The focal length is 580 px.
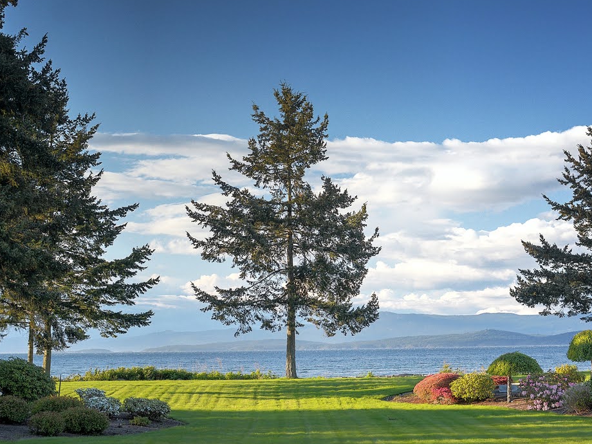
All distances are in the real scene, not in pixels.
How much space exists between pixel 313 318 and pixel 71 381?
1323cm

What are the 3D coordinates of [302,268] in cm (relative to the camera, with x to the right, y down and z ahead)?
(36, 253, 3161)

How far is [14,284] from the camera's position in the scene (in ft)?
60.1

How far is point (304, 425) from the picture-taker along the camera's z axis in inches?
618

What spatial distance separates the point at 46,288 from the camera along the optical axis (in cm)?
2149

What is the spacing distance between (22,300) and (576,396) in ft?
58.9

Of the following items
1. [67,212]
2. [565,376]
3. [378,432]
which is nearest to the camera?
[378,432]

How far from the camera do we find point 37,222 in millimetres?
22414

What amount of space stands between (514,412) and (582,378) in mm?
5243

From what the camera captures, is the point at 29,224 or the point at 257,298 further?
the point at 257,298

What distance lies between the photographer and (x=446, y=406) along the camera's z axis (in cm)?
1960

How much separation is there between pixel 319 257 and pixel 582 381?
15.1 meters

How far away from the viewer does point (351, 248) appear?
31.9m

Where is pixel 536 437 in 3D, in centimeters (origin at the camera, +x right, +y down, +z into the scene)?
(530, 476, 1280)

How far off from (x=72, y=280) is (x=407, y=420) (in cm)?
1564

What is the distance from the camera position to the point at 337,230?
31.5m

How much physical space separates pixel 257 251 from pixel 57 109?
13372mm

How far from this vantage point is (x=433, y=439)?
42.0ft

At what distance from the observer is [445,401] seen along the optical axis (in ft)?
67.1

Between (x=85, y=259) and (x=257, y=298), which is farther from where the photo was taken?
(x=257, y=298)

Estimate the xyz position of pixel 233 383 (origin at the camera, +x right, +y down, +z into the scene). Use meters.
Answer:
(-3.12, 8.05, 28.90)

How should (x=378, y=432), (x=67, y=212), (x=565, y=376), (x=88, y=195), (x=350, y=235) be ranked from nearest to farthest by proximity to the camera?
(x=378, y=432) < (x=565, y=376) < (x=67, y=212) < (x=88, y=195) < (x=350, y=235)
